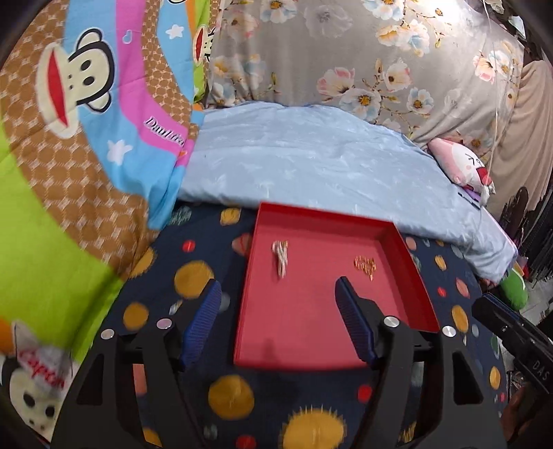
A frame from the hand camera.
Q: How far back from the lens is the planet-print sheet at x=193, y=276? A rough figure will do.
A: 264mm or so.
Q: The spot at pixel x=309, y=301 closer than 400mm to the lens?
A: Yes.
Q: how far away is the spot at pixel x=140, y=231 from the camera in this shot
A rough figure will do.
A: Somewhere near 279mm.
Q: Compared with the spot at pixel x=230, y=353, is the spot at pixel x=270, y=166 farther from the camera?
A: Yes.
